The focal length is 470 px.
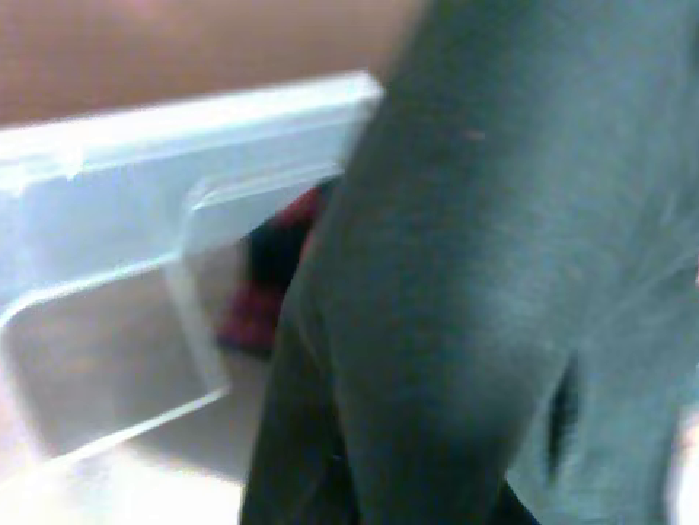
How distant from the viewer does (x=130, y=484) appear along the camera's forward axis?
218mm

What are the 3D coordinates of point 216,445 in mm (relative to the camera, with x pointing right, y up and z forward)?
(-63, -87, 231)

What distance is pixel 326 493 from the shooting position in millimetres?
62

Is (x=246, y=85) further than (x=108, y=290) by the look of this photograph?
Yes

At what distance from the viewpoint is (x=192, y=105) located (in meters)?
0.248

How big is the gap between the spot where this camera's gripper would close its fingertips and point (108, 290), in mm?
171

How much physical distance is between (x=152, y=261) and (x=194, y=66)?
0.340ft

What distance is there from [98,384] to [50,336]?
28 millimetres

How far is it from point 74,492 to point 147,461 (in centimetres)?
2.9

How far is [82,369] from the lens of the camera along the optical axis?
0.214 meters

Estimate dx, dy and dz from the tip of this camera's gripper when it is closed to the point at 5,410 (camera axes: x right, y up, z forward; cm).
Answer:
(-14.8, -2.7, 11.1)

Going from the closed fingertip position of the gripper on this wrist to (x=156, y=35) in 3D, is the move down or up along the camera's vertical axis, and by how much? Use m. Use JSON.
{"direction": "up", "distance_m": 0.148}

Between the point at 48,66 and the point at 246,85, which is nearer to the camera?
the point at 48,66

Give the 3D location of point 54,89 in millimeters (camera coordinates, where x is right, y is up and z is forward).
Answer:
(-133, 78, 226)

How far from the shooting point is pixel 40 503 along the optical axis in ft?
0.676

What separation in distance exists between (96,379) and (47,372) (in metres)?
0.019

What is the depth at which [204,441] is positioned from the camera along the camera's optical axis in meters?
0.230

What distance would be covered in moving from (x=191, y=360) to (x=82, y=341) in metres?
0.046

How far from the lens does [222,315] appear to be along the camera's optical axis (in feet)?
0.786

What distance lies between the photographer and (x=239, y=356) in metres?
0.240

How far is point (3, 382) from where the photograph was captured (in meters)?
0.207

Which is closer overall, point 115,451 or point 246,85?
point 115,451

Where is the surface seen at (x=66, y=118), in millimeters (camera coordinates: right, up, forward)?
(-128, 65, 227)

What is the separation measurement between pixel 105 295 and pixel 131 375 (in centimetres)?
3.8
